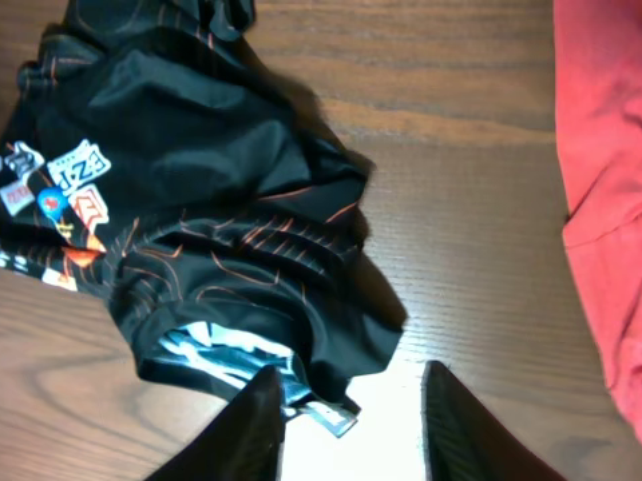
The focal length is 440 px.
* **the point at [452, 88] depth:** 26 centimetres
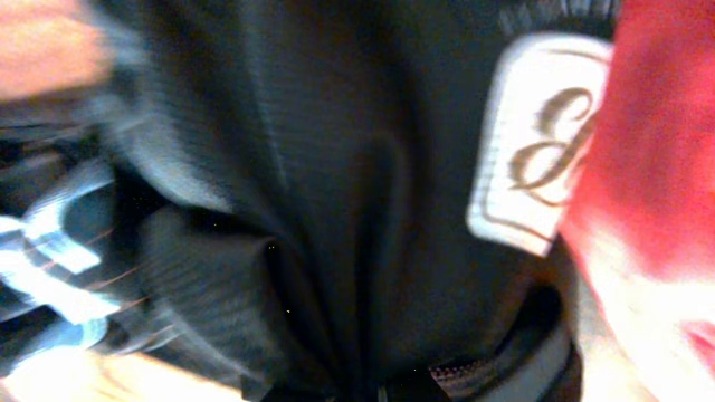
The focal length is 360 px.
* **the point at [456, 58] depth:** 10 centimetres
